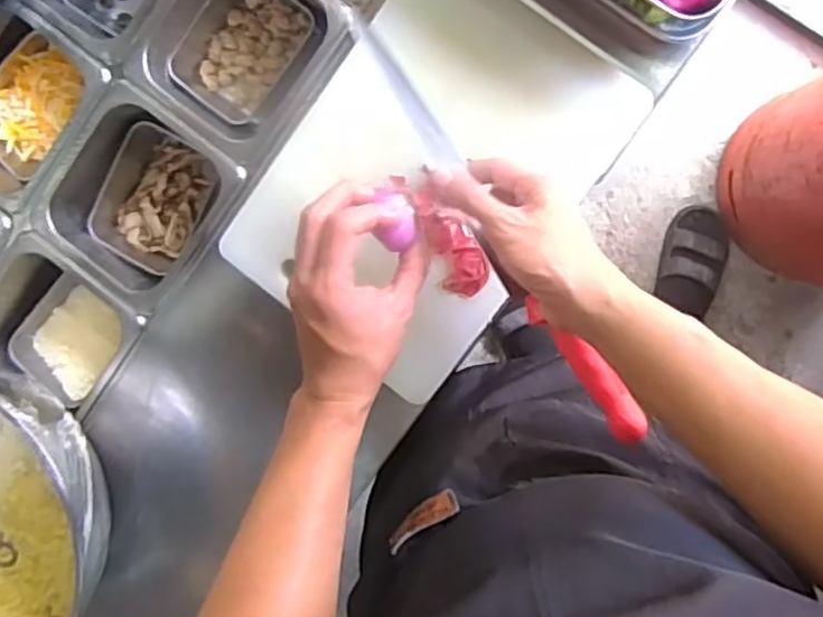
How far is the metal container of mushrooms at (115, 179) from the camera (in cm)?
72.0
